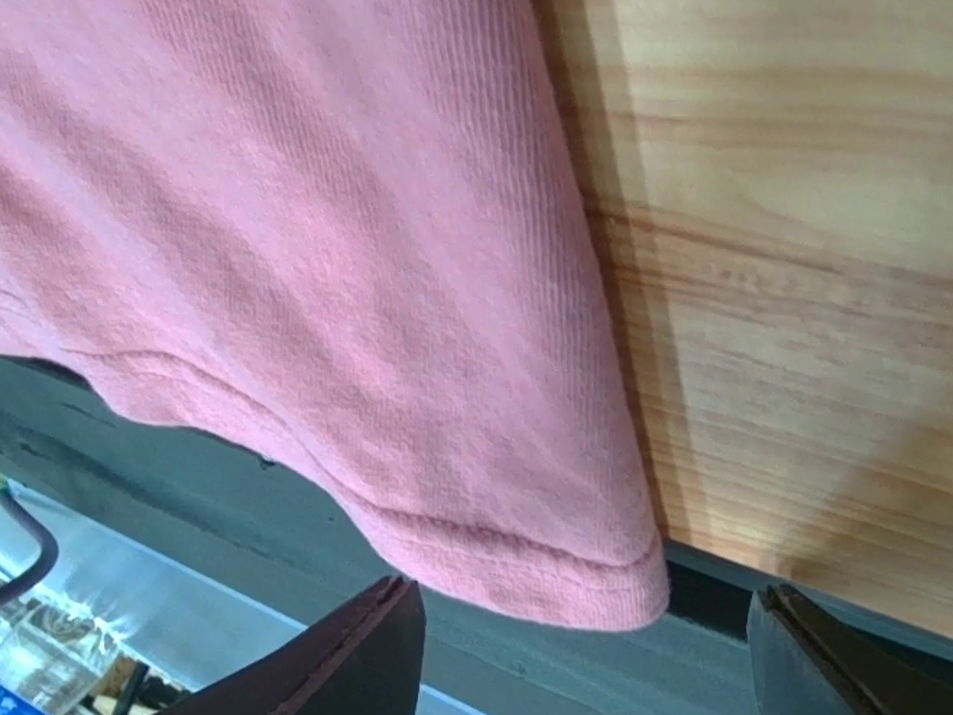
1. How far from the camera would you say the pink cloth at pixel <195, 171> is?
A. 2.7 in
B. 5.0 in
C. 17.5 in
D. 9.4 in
B.
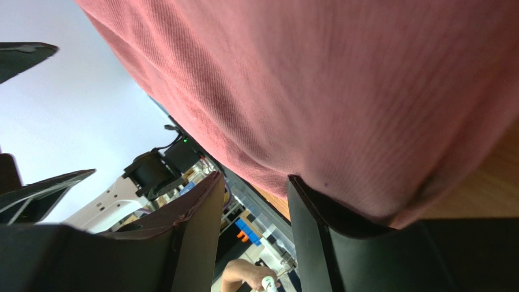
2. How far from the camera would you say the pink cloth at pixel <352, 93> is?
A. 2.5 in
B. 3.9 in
A.
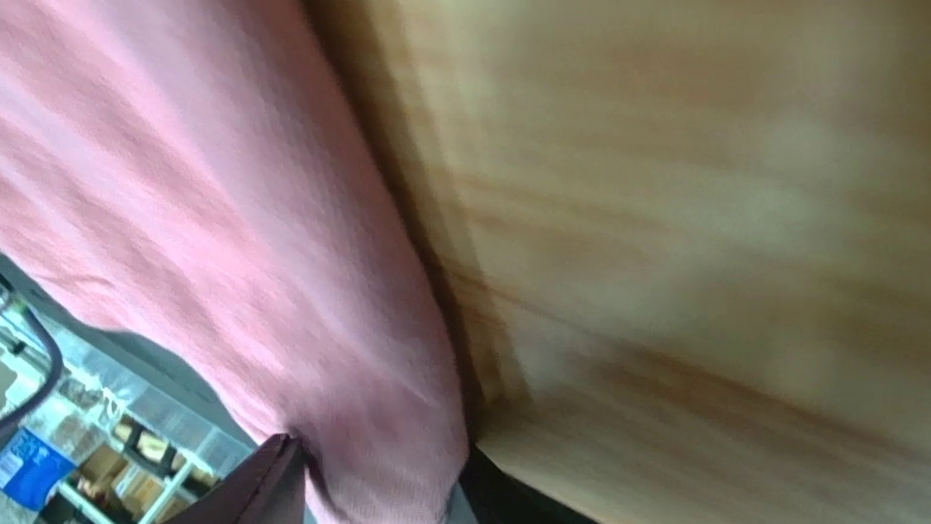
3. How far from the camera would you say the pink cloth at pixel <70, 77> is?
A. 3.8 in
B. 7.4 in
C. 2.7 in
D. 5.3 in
A.
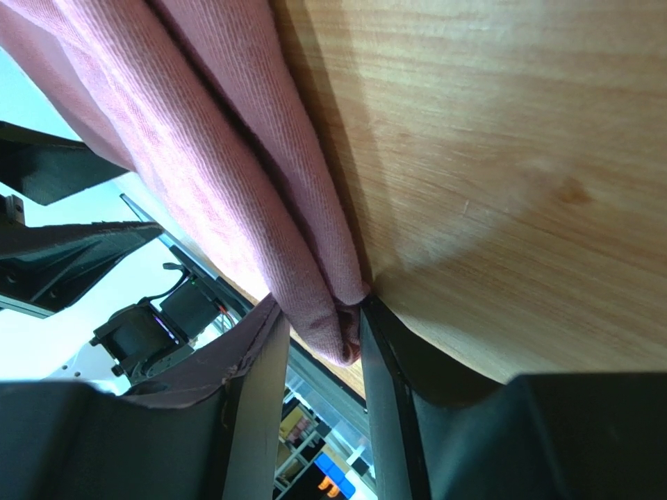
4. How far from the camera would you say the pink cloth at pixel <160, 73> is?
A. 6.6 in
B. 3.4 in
B.
